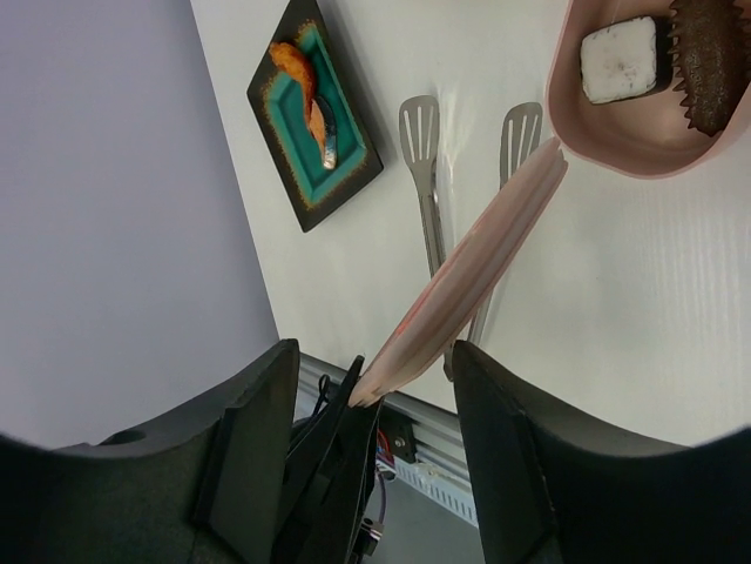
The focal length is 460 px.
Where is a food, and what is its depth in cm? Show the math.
Position in the image: (627, 61)
Endpoints: (620, 23), (634, 97)
Apparent size = sqrt((634 - 620)**2 + (97 - 23)**2) = 75 px
Real size ~ 4.0 cm
Distance = focal length * real size / apparent size = 460 * 4.0 / 75 = 24.5 cm
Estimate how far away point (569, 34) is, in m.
0.258
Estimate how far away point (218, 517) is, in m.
0.074
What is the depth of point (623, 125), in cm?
28.1
